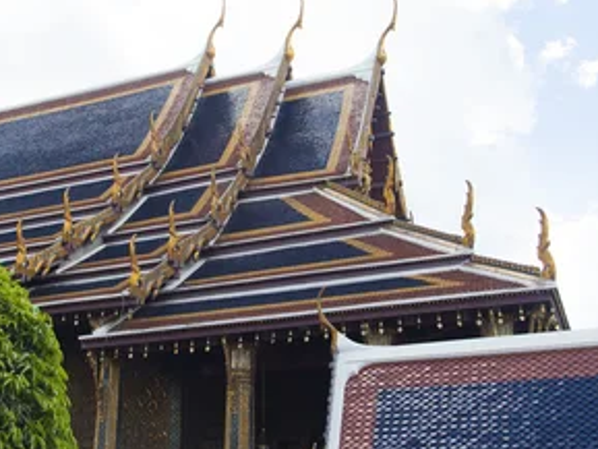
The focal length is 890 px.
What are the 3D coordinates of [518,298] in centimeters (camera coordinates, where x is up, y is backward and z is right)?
(-84, -1021, 247)

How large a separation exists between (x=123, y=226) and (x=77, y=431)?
3.76 meters

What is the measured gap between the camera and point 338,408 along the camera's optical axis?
271 inches

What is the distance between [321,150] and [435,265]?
510 cm

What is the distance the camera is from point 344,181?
15.0 m

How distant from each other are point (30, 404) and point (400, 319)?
15.8ft

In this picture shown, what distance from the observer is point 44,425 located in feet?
24.4

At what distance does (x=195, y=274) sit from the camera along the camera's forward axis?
1317cm

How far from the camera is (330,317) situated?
35.5ft

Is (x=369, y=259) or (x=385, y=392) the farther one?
(x=369, y=259)

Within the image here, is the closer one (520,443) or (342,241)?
(520,443)

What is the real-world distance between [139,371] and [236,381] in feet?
7.12

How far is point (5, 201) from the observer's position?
17.3 m

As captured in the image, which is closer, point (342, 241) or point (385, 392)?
point (385, 392)

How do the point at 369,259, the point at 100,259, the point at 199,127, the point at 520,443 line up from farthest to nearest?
the point at 199,127
the point at 100,259
the point at 369,259
the point at 520,443

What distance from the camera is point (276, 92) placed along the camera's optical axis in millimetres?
17913

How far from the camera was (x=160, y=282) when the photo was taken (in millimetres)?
12703

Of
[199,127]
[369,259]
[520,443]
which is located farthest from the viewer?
[199,127]

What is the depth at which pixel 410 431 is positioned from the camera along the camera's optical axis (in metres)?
6.52

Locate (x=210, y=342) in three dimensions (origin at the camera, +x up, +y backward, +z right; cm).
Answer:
(-153, -1142, -116)

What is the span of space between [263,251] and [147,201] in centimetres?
363

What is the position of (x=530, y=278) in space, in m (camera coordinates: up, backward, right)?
(-0.63, -10.62, 2.71)

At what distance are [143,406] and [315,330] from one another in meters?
3.36
